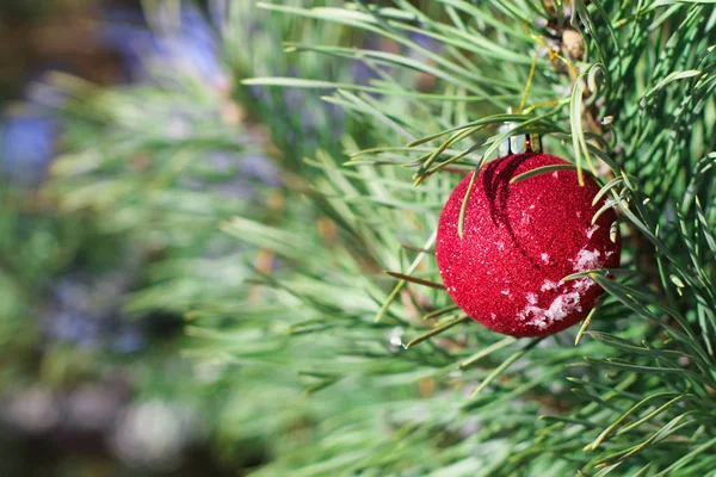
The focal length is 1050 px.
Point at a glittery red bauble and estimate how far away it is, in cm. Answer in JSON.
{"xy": [524, 246], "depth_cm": 32.4}
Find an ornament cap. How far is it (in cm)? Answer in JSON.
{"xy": [519, 141], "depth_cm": 36.7}
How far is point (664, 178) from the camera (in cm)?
37.0
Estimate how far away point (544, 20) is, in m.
0.37
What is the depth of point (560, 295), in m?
0.33
